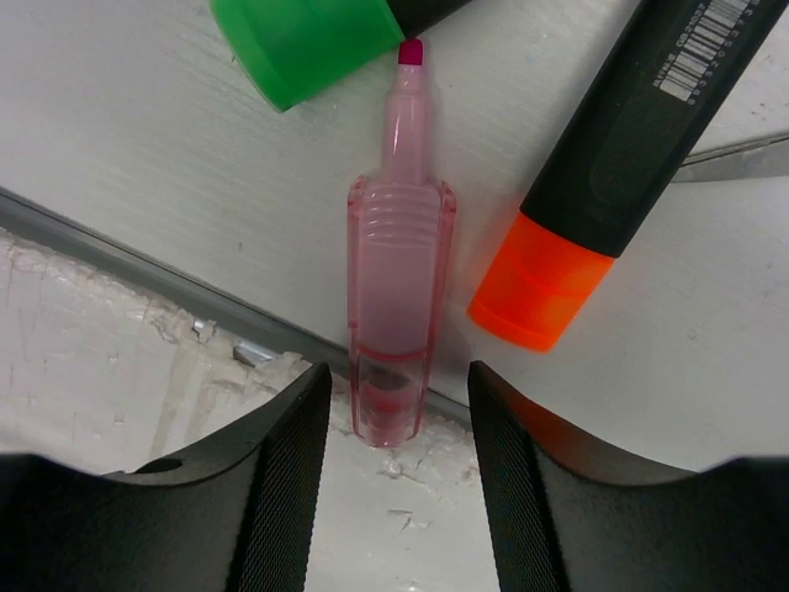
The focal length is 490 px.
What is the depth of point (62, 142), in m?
0.125
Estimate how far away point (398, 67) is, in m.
0.107
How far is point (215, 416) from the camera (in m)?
0.164
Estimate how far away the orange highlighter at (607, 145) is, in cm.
10.7
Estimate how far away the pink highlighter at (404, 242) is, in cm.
12.8
